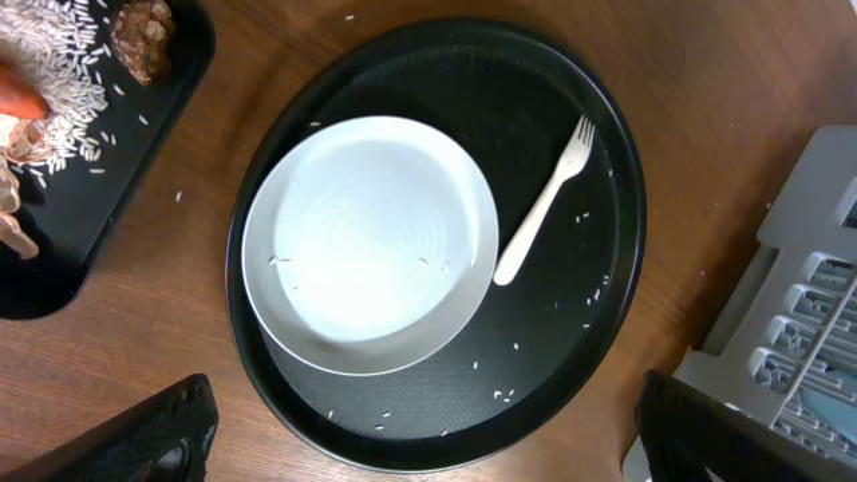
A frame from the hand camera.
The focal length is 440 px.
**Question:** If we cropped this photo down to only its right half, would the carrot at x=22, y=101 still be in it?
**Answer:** no

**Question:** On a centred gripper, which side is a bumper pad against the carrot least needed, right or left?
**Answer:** right

